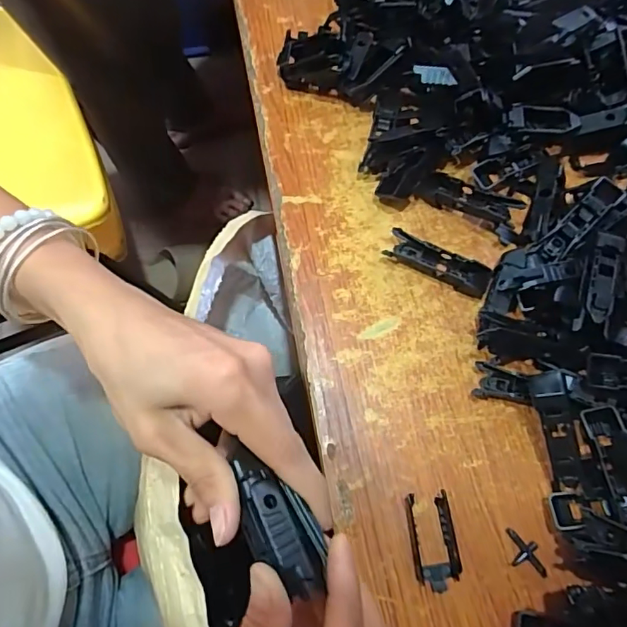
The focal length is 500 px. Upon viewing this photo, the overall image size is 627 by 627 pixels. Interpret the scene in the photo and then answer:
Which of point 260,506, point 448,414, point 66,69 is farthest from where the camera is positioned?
point 66,69

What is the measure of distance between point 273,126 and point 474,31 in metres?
0.15

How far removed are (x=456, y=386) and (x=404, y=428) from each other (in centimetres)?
4.2

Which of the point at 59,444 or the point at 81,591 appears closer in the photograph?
the point at 81,591

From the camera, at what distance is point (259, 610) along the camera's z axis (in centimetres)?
18.8

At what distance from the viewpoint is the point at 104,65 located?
61.7 cm

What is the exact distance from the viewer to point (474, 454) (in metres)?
0.29

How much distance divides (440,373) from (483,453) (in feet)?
0.17

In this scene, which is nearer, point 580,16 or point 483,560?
point 483,560

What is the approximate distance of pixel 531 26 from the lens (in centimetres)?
32.3

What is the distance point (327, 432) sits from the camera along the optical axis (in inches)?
11.71

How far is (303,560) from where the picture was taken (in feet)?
0.65

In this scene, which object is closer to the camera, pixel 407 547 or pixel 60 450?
pixel 407 547

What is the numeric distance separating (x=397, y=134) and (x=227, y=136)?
2.571ft

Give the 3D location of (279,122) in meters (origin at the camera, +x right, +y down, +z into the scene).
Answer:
(-0.025, -0.137, 0.361)

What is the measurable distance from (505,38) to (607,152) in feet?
0.34

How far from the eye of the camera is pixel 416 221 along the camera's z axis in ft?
1.12

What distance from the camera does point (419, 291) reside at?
32.5 cm

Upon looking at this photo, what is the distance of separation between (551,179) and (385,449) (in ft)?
0.68

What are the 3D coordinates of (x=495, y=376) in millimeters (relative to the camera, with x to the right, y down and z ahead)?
(110, 38, 304)

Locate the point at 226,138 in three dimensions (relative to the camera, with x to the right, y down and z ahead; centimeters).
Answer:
(-17.8, -35.9, 103.3)

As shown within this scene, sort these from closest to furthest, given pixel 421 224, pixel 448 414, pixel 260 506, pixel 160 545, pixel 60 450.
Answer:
pixel 260 506, pixel 160 545, pixel 448 414, pixel 421 224, pixel 60 450

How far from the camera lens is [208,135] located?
1.03m
